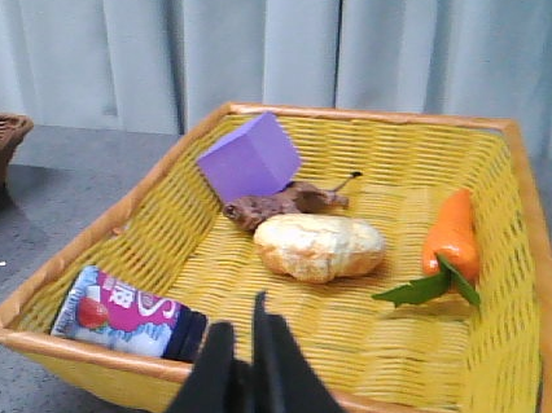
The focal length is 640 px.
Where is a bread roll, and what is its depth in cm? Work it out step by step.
Position in the image: (320, 246)
Edges: (255, 245), (384, 252)
Apparent span = √((384 − 255)² + (252 − 245)²) = 129 px
Real span ≈ 9.5 cm
Distance = focal length × real span / apparent span = 640 × 9.5 / 129 = 47.1 cm
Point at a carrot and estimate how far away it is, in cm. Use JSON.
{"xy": [450, 233], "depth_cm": 46.2}
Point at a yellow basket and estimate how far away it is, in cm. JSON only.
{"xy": [397, 359], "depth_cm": 39.8}
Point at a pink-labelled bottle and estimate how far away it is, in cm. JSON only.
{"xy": [126, 316], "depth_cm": 34.9}
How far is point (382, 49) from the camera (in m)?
0.718
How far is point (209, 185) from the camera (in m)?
0.582
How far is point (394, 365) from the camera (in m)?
0.393
